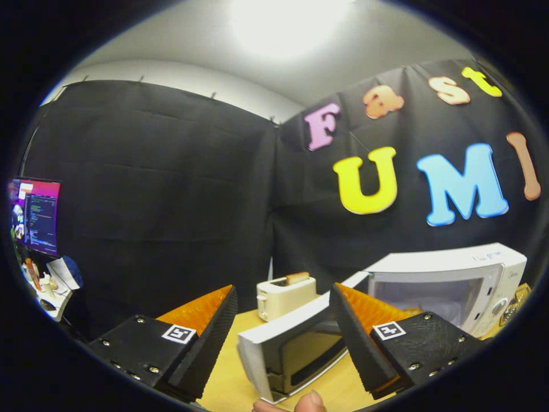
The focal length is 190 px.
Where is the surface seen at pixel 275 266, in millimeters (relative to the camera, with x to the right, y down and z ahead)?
(2, 416, 1076)

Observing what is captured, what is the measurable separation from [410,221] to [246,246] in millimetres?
815

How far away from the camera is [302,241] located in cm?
96.3

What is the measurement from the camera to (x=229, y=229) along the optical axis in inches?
38.01

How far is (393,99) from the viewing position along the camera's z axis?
0.654 meters

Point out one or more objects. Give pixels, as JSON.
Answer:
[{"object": "cluttered side desk", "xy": [50, 286]}]

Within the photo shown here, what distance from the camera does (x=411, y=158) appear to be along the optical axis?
1.912ft

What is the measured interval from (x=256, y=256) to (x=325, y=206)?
502 millimetres

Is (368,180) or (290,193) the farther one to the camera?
(290,193)

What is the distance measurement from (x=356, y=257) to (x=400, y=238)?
21.3 centimetres

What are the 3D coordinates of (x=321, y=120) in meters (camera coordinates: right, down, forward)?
(0.285, -0.623, 1.044)

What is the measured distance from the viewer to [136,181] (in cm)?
70.3

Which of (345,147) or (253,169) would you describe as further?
(253,169)

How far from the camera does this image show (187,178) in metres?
0.874

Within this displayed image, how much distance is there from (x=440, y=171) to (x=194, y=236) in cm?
110.7

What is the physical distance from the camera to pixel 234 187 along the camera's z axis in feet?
3.411

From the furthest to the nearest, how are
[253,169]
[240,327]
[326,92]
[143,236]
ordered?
1. [326,92]
2. [253,169]
3. [143,236]
4. [240,327]

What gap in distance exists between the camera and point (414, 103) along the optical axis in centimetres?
55.7
